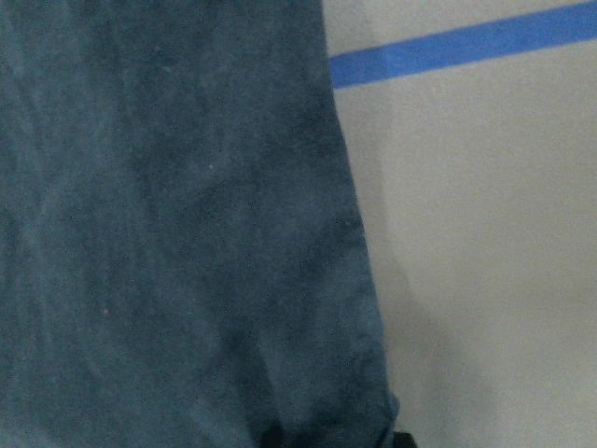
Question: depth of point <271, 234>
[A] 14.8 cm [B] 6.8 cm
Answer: [A]

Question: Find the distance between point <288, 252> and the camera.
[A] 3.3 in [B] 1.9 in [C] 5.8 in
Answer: [C]

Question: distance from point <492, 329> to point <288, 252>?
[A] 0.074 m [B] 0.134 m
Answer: [A]

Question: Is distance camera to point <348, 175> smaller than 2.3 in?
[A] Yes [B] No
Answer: [B]

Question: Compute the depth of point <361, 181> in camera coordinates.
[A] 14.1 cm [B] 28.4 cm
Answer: [A]

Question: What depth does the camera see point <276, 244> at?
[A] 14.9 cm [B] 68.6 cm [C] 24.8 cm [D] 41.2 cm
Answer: [A]

